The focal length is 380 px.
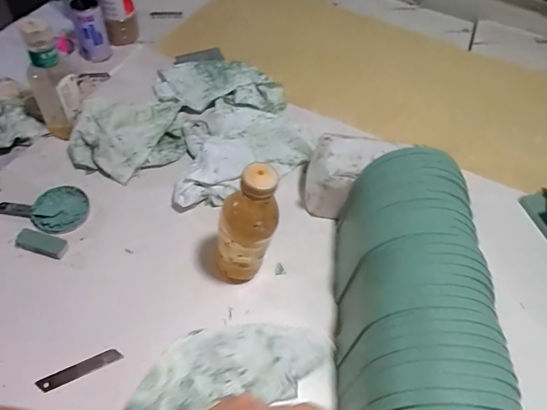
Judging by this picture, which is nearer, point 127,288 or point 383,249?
point 383,249

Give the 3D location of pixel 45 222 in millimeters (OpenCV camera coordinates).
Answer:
(-343, 27, 542)

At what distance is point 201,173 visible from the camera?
0.595m

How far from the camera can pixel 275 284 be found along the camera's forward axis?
0.555 metres

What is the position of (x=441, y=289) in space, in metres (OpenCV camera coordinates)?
(0.168, 0.085, 0.397)

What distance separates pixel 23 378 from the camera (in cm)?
43.3

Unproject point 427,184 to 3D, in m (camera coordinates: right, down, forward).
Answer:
(0.185, -0.025, 0.473)

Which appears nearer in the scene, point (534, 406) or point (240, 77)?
point (534, 406)

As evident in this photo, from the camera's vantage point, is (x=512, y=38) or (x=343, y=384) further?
(x=512, y=38)

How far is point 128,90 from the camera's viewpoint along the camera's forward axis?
0.759m

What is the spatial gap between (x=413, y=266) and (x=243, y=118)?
0.383 metres

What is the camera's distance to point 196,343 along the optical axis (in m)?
0.444

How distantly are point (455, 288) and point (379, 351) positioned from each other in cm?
9.9

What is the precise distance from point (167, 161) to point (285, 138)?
0.215 m

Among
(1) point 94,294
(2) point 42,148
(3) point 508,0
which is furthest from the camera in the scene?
(3) point 508,0

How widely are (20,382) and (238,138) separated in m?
0.454

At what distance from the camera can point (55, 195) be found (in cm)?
57.1

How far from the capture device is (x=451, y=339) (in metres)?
0.373

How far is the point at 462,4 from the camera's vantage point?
109.7 centimetres

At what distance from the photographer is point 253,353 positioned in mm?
456

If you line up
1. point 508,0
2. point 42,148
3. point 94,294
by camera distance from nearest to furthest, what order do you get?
1. point 94,294
2. point 42,148
3. point 508,0

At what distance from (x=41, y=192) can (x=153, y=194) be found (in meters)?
0.175

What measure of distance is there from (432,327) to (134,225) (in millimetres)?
428
